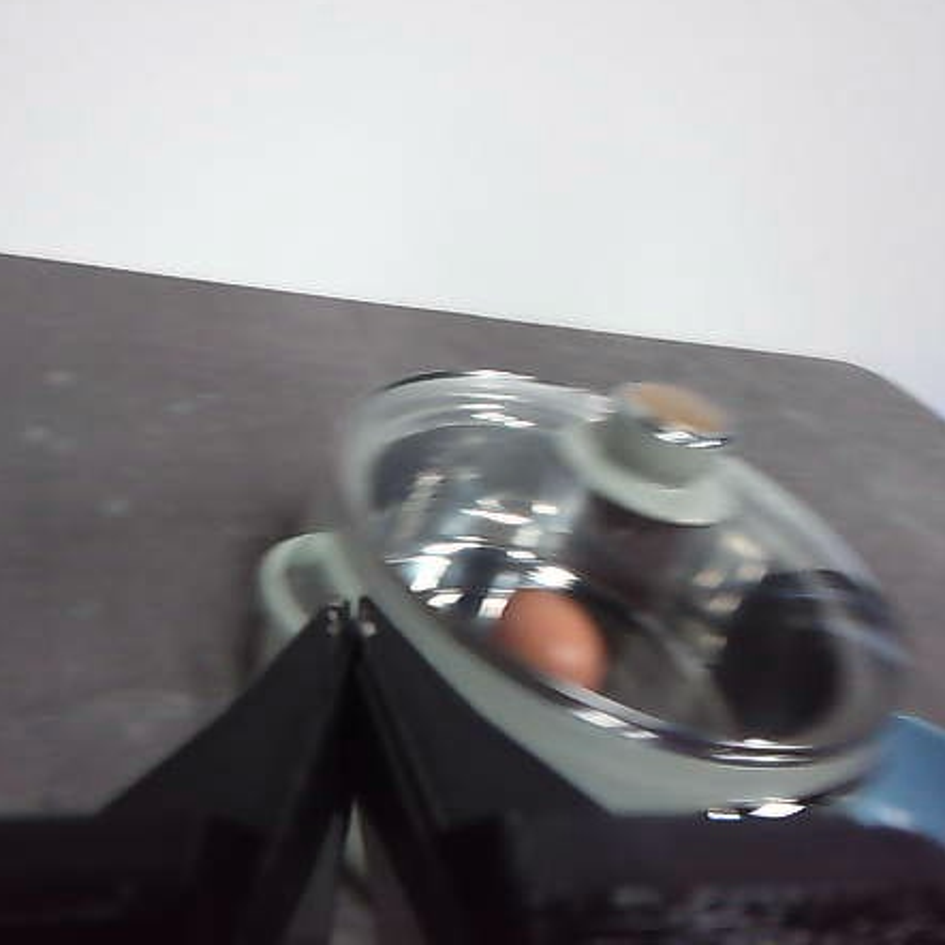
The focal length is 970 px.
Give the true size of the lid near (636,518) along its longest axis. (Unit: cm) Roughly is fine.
about 23 cm
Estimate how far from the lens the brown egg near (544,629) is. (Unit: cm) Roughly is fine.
about 41 cm
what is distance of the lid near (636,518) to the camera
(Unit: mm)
about 360 mm
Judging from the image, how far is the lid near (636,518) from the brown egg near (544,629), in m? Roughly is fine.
about 0.08 m
